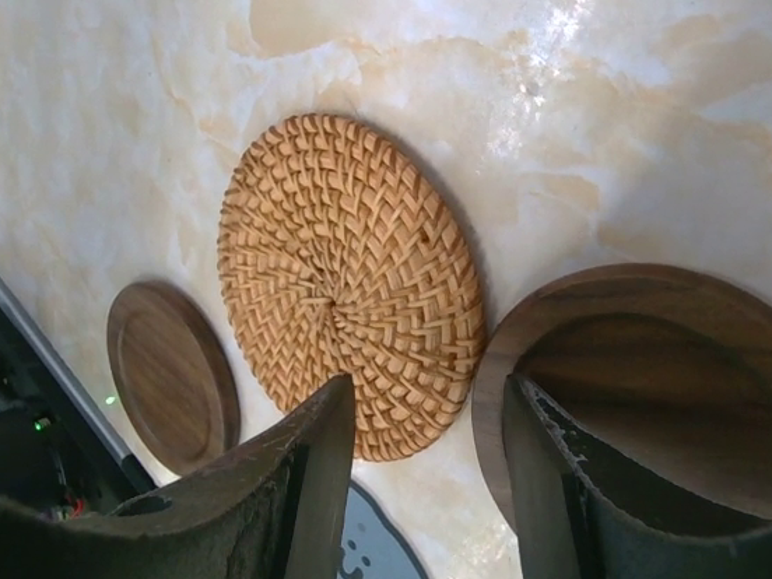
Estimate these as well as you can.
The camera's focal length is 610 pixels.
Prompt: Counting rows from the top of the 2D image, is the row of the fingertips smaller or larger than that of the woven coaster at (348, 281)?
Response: The row number is larger for the fingertips.

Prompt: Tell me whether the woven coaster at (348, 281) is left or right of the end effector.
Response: Easy: left.

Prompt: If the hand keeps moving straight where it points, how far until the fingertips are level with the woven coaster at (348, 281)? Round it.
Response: Still 0.04 m.

